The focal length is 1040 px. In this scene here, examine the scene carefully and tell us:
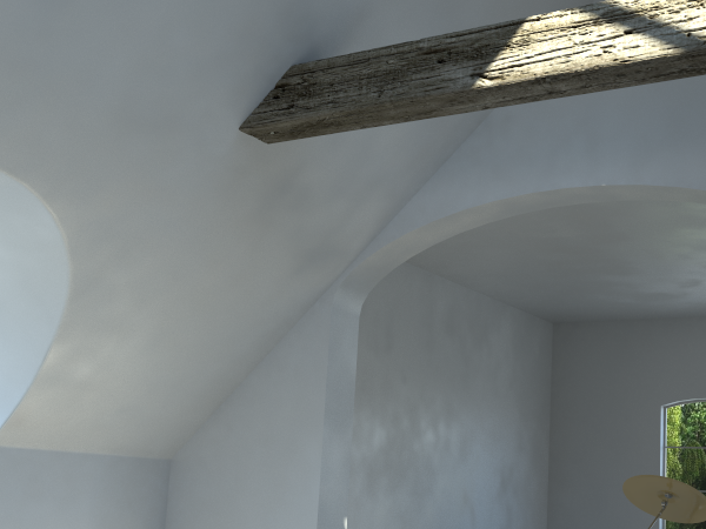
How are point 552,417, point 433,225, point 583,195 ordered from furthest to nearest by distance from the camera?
1. point 552,417
2. point 433,225
3. point 583,195

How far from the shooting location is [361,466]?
24.1 ft

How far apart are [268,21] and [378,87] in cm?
48

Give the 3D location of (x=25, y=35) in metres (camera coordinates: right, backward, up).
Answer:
(-1.05, -3.50, 0.73)

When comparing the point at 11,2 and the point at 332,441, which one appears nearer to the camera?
the point at 11,2

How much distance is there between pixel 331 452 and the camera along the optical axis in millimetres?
5319

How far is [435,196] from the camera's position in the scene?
5.20 m

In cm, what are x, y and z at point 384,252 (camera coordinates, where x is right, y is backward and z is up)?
(16, -536, 6)

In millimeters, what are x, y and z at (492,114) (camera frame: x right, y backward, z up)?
(683, -5114, 732)

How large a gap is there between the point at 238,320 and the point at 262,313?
137 mm

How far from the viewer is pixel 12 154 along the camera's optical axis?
380 cm

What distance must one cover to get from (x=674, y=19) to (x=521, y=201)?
178 centimetres

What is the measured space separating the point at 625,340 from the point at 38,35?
741 centimetres

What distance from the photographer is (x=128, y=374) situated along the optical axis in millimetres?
5058

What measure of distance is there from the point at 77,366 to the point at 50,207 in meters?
1.01

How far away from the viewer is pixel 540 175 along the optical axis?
4.89 m

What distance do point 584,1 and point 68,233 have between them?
2551 millimetres

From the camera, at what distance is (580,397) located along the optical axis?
9.96 meters

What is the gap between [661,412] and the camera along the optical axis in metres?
9.49

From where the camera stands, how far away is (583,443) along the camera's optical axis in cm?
983

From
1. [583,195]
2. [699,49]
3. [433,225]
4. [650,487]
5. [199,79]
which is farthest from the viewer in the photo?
[650,487]

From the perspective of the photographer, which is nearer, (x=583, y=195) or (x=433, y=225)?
(x=583, y=195)
